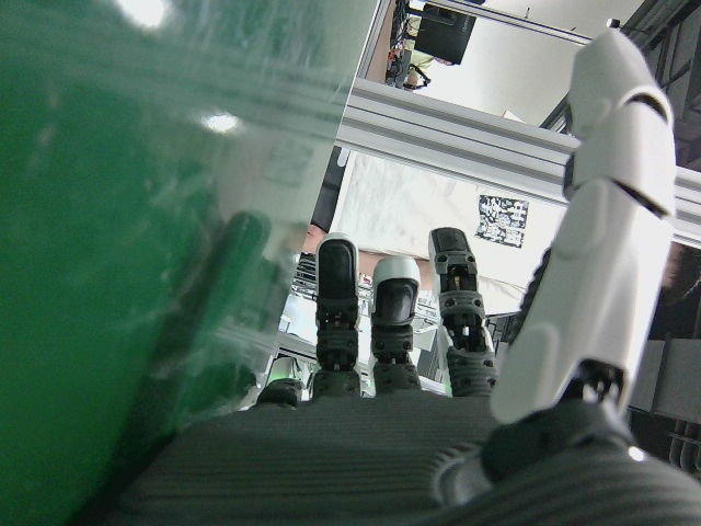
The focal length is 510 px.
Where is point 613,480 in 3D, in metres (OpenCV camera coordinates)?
(0.035, 0.028, 0.067)

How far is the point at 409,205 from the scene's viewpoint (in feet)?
3.94

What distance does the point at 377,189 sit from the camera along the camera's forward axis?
3.919 feet

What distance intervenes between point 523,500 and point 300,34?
11.7 centimetres

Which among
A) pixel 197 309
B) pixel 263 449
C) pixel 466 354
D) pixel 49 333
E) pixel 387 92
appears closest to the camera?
pixel 49 333

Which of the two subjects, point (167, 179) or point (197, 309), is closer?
point (167, 179)

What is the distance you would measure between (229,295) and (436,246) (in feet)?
0.36

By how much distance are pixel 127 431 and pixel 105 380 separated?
12 mm

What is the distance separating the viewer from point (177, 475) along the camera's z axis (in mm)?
91

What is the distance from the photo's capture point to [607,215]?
0.288 ft

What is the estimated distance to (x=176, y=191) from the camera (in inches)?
3.43

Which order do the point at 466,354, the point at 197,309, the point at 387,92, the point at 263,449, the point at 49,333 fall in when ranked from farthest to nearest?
1. the point at 387,92
2. the point at 466,354
3. the point at 197,309
4. the point at 263,449
5. the point at 49,333

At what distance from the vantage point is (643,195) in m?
0.09

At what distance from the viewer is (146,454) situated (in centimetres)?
10.1

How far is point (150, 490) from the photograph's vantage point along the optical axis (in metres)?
0.09

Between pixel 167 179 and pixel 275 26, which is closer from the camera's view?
pixel 167 179

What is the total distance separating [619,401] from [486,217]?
3.832 feet

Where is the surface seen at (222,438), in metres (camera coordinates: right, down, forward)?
(-0.025, 0.034, 0.099)

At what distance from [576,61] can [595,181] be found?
0.04 m

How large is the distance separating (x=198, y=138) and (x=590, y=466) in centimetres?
8.0

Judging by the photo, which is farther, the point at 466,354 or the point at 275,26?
the point at 466,354

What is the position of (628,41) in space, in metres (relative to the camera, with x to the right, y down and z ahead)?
(0.065, -0.053, 0.119)

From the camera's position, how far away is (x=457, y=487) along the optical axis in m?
0.08
